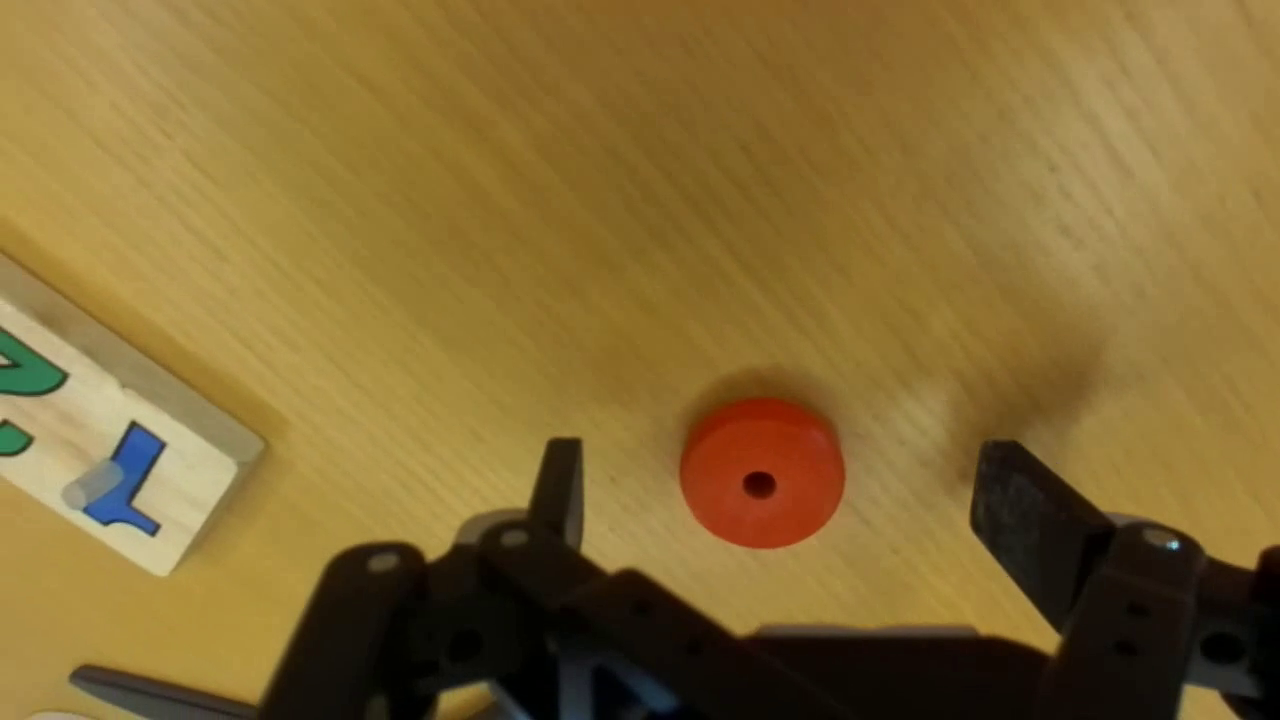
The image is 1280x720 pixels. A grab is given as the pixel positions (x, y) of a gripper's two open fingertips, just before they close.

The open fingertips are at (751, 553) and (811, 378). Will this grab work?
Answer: Yes

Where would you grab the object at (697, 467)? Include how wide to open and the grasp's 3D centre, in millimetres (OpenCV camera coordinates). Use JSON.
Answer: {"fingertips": [[635, 462], [888, 471]], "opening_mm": 58, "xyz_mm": [27, 24, 171]}

